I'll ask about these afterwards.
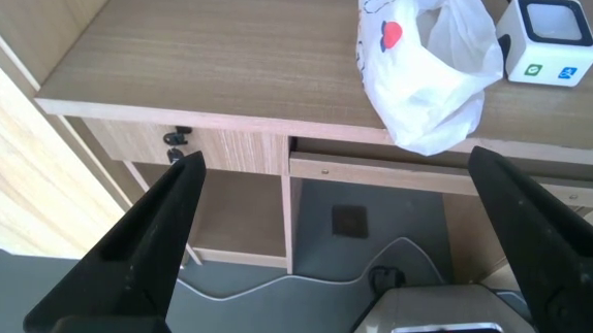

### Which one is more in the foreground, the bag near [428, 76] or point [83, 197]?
bag near [428, 76]

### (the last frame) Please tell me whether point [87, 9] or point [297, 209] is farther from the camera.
point [297, 209]

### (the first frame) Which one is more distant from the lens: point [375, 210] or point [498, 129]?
point [375, 210]

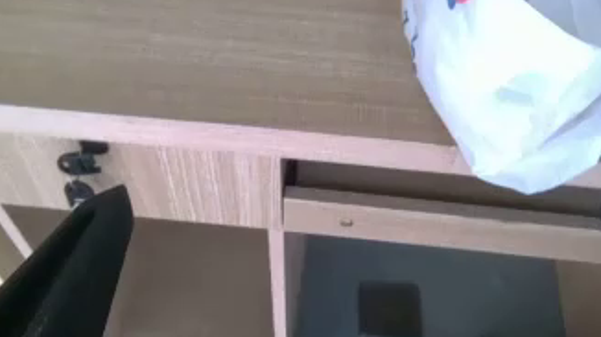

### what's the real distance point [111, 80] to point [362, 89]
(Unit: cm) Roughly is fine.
18

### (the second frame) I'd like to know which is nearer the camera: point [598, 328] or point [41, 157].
point [41, 157]

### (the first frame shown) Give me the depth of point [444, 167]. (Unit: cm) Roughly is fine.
50

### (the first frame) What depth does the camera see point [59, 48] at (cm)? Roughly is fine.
47

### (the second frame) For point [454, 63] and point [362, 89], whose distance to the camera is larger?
point [362, 89]

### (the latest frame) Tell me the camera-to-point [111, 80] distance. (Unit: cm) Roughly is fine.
45

